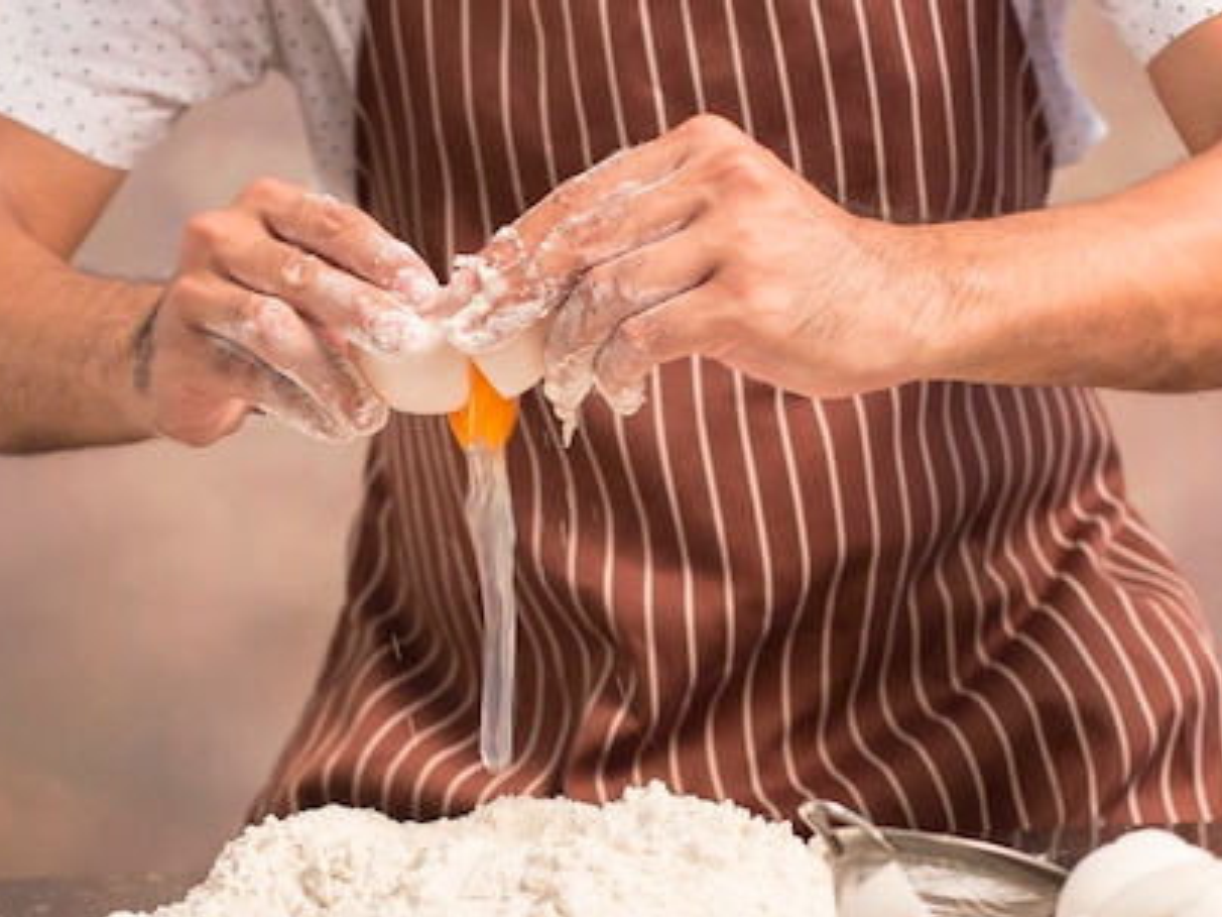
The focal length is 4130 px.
depth of the metal strainer
Answer in metres.
1.34 metres
